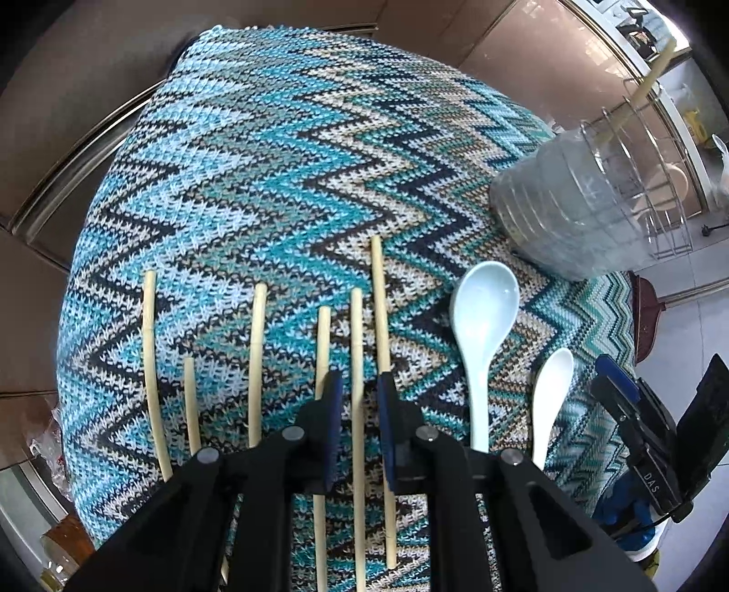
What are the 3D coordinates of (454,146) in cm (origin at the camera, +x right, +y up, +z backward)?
(7.3, 12.5, -18.4)

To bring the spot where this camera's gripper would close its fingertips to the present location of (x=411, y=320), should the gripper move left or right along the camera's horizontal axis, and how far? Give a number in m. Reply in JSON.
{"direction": "right", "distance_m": 0.027}

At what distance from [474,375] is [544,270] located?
4.70 inches

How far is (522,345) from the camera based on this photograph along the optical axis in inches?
6.62

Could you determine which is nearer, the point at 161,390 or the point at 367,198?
the point at 161,390

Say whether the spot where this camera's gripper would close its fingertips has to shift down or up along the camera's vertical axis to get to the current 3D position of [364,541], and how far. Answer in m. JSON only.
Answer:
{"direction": "down", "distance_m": 0.091}

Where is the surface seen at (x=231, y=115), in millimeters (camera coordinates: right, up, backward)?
(-82, 121, -132)

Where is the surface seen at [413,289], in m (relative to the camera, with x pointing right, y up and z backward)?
(0.028, 0.009, -0.148)

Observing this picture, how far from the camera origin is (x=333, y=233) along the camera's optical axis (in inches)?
5.49

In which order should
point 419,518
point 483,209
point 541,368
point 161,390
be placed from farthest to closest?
1. point 483,209
2. point 541,368
3. point 419,518
4. point 161,390

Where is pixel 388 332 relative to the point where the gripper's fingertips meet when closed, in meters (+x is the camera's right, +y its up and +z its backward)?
(0.014, 0.022, -0.009)

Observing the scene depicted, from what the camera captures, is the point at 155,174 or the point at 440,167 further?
the point at 440,167

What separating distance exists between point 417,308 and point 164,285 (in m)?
0.129

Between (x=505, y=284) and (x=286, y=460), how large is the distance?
138mm

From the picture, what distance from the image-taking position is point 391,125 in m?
0.167

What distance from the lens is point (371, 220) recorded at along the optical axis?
148 millimetres

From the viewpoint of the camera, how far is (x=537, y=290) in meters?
0.184

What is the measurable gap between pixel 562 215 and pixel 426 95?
15.5 centimetres

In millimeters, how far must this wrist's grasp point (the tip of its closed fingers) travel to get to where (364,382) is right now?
3

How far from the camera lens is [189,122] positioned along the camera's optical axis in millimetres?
123

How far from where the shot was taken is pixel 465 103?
20.3 cm

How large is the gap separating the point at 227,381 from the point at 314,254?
7.3 cm

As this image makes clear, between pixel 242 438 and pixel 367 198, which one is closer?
pixel 242 438

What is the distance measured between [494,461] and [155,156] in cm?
21.6

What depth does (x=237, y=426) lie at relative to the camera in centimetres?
10.9

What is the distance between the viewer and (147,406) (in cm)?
9.5

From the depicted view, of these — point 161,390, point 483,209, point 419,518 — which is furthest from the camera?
point 483,209
